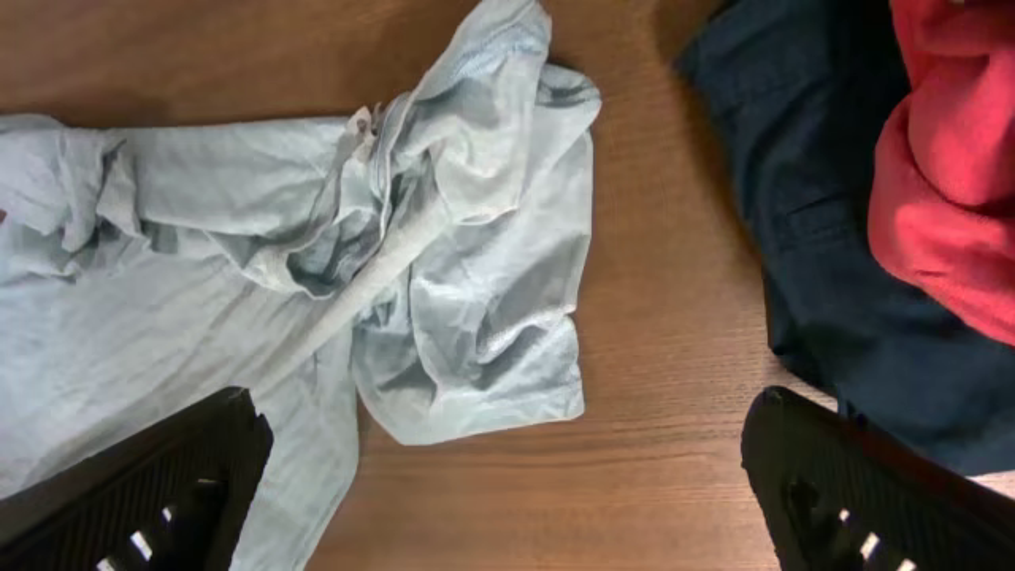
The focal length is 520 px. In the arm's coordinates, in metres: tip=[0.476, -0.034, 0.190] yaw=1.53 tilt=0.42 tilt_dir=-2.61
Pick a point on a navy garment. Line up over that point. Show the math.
Navy garment: pixel (790, 64)
Going straight down, the gripper lands at: (587, 318)
Error right in the picture ≈ 0.083 m
Error up in the picture ≈ 0.115 m
Picture right, in the arm's axes = (cos(yaw), sin(yaw)) = (cos(1.53), sin(1.53)) = (0.041, 0.999)
Picture up, in the arm's axes = (-sin(yaw), cos(yaw)) = (-0.999, 0.041)
Move = error right × picture right + error up × picture up = 0.083 × (0.041, 0.999) + 0.115 × (-0.999, 0.041) = (-0.111, 0.088) m
New position = tip + move = (0.476, -0.034) + (-0.111, 0.088) = (0.365, 0.054) m
Length of the move = √((-0.111)² + 0.088²) = 0.142 m
Lined up before the move (within 0.02 m)? 0.142 ≥ 0.02, so no
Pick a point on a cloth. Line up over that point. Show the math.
Cloth: pixel (314, 260)
Going straight down, the gripper lands at: (587, 318)
Error right in the picture ≈ -0.155 m
Error up in the picture ≈ 0.030 m
Picture right, in the arm's axes = (cos(yaw), sin(yaw)) = (cos(1.53), sin(1.53)) = (0.041, 0.999)
Picture up, in the arm's axes = (-sin(yaw), cos(yaw)) = (-0.999, 0.041)
Move = error right × picture right + error up × picture up = -0.155 × (0.041, 0.999) + 0.030 × (-0.999, 0.041) = (-0.036, -0.154) m
New position = tip + move = (0.476, -0.034) + (-0.036, -0.154) = (0.440, -0.188) m
Length of the move = √((-0.036)² + (-0.154)²) = 0.158 m
Lined up before the move (within 0.02 m)? 0.158 ≥ 0.02, so no
